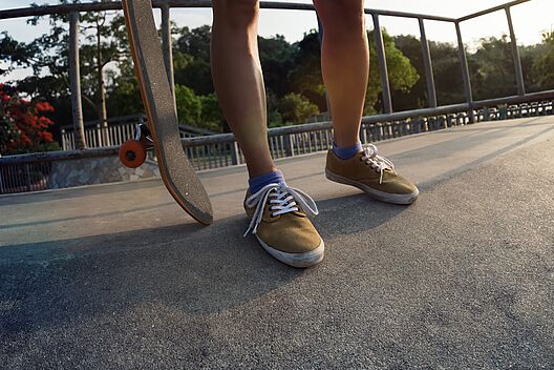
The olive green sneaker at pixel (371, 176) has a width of 0.09 meters.
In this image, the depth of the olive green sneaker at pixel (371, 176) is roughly 1.40 meters.
